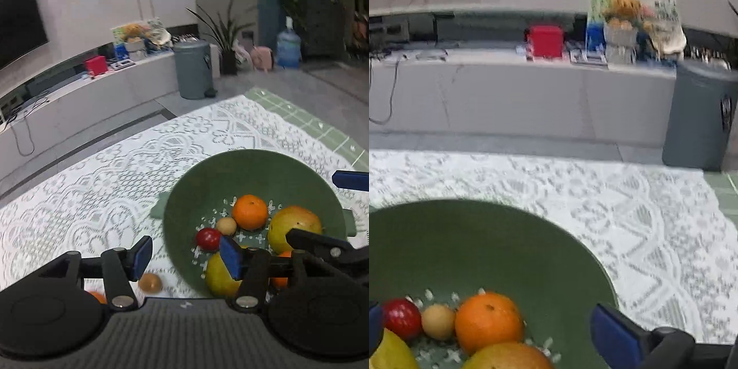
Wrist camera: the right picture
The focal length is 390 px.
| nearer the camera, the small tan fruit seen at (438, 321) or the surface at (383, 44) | small tan fruit seen at (438, 321) |
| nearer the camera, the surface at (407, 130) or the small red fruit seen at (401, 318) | small red fruit seen at (401, 318) |
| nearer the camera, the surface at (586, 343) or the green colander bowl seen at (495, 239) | surface at (586, 343) |
